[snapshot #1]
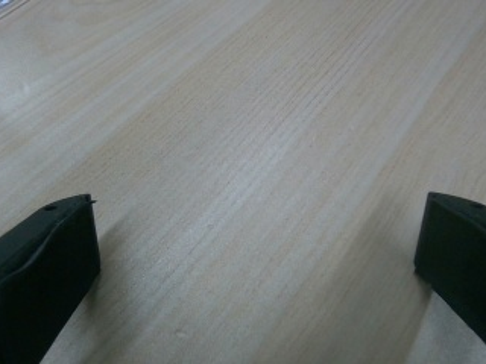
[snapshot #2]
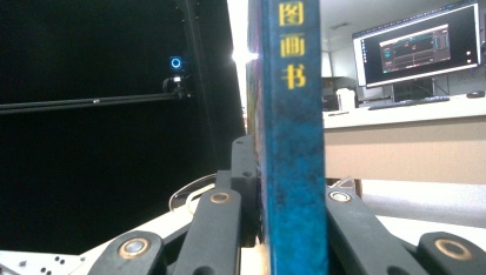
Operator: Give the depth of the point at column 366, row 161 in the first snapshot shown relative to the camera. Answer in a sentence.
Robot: It's 121 mm away.
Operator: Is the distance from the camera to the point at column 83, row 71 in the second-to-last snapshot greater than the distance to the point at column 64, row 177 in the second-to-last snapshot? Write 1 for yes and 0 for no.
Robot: 1
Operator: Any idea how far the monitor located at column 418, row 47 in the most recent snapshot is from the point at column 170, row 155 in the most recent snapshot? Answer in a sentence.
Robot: I get 1656 mm.
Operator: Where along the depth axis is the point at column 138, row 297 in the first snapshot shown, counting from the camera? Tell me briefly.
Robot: Roughly 97 mm from the viewpoint.
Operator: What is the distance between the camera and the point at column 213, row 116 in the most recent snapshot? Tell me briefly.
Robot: Estimated at 1759 mm.
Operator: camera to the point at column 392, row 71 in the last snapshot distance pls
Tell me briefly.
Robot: About 1655 mm.
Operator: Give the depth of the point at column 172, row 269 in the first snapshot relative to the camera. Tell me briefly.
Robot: 101 mm from the camera.
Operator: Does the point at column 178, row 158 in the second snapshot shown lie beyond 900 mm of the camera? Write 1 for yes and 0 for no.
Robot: 1
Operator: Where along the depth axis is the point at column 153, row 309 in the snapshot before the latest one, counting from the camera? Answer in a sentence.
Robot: The depth is 95 mm.
